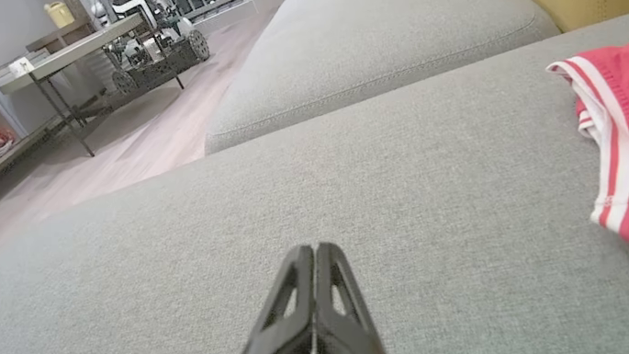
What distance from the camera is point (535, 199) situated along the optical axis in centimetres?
24.9

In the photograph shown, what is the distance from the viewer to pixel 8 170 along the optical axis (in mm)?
2801

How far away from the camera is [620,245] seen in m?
0.208

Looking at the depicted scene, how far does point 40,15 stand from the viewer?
10.890ft

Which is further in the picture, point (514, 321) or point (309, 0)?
point (309, 0)

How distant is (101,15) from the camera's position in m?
3.003

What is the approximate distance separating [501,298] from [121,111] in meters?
3.008

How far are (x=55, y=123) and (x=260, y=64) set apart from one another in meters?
2.549

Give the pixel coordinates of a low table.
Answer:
(83,48)

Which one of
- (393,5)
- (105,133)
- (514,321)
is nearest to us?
(514,321)

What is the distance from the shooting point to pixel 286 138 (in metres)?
0.480

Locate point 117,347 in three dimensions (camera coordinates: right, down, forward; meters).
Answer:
(-0.130, 0.112, 0.288)

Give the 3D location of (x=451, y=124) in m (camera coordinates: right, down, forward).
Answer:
(0.103, -0.039, 0.349)

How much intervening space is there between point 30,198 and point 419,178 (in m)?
2.287

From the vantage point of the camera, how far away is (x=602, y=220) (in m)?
0.207

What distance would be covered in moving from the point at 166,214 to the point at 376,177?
21.1cm

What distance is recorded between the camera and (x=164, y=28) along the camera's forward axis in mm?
3121

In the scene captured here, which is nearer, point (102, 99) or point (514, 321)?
point (514, 321)
